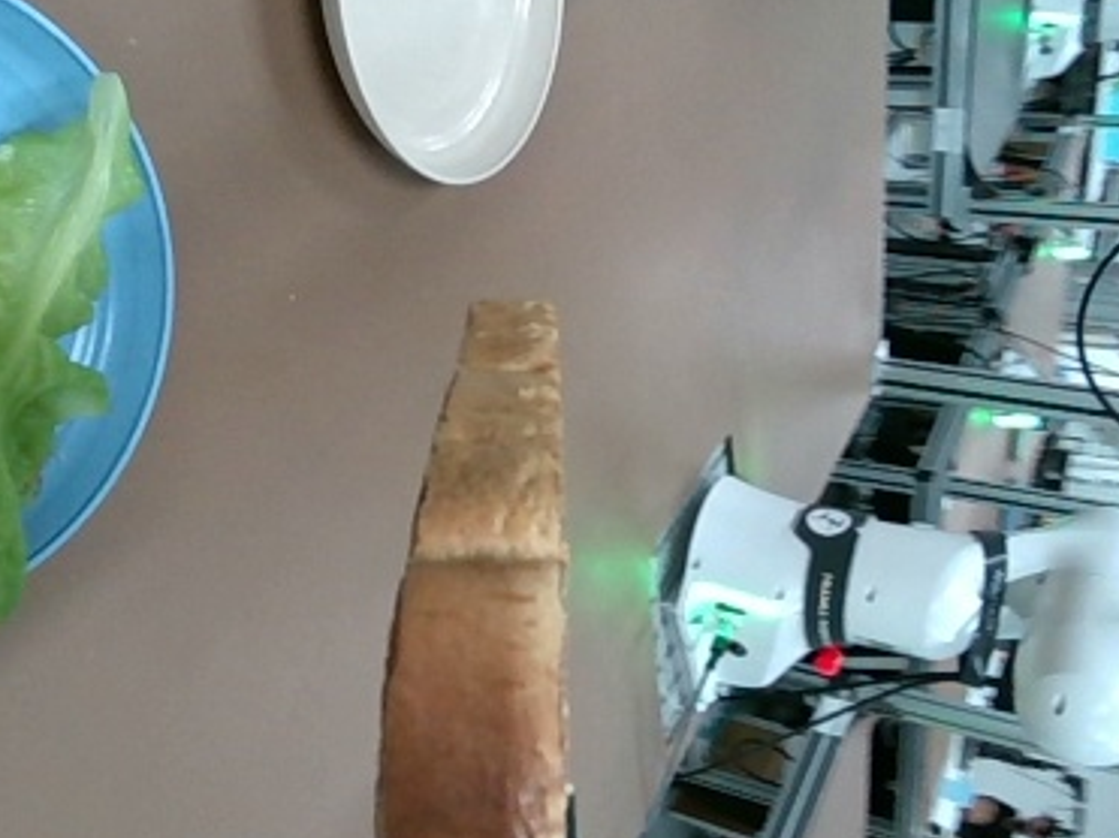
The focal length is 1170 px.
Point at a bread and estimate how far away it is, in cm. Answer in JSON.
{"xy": [475, 676], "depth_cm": 11.8}
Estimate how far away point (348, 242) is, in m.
0.57
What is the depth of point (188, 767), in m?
0.52
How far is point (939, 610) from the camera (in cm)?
99.8
